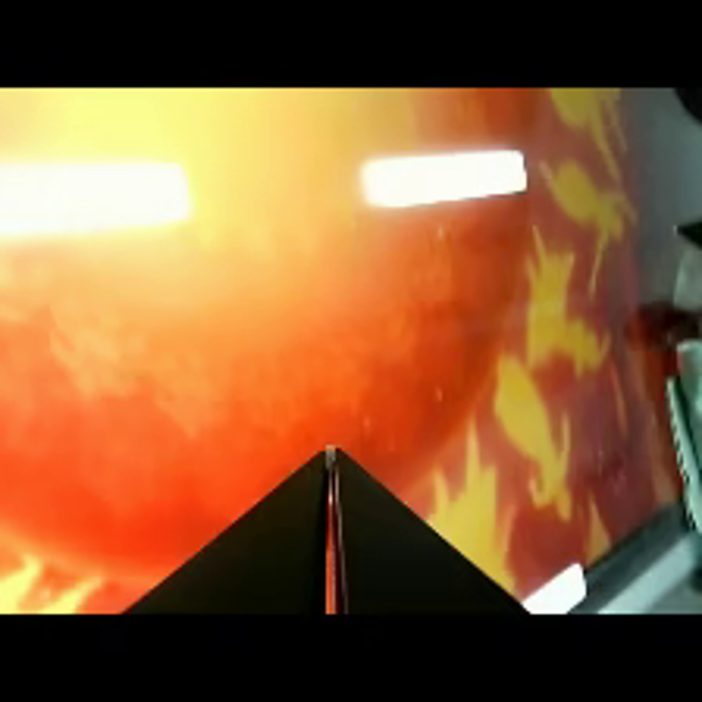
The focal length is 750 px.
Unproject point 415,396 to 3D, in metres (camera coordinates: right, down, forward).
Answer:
(0.063, 0.024, 0.538)

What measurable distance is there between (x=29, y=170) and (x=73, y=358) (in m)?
0.093

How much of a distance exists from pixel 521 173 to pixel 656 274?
24.7 cm

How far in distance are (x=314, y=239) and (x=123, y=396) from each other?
15.9 centimetres

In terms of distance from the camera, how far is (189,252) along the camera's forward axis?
0.417m

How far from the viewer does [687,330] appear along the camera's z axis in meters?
0.827

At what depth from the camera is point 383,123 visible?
0.512m

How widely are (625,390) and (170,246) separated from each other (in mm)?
513

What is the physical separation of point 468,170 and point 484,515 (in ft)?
0.882

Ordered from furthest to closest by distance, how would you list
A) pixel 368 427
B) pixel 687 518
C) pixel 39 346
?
pixel 687 518 → pixel 368 427 → pixel 39 346

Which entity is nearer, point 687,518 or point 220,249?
point 220,249

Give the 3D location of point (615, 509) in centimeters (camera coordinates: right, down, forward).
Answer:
(28.1, 14.3, 73.3)

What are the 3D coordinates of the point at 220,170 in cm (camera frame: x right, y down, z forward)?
(-6.1, -11.0, 43.0)

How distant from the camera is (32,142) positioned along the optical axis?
361 millimetres

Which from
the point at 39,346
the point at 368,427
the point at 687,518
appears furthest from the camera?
the point at 687,518

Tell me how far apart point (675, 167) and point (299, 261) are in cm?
52.5

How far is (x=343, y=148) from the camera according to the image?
48.9 centimetres

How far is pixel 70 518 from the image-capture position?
14.81 inches

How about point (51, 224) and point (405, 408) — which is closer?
point (51, 224)

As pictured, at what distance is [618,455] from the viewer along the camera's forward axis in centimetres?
73.6

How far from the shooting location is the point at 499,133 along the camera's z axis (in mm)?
597

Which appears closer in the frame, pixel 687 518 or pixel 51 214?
pixel 51 214

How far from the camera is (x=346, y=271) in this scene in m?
0.493
